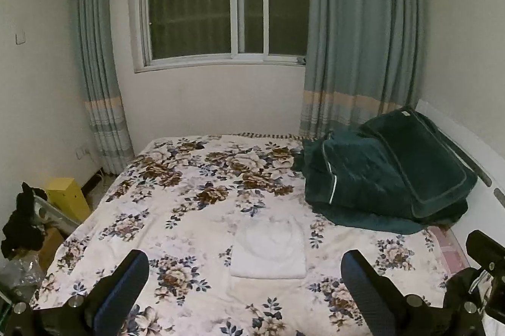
Along the camera's viewing axis, the floral bed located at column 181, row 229 is 0.87 metres out.
Given the white garment and the yellow box, the farther one from the lens is the yellow box.
The breadth of the white garment is about 0.26 metres.
The direct distance between the floral bed and the white garment located at column 269, row 250 works out to 0.34 metres.
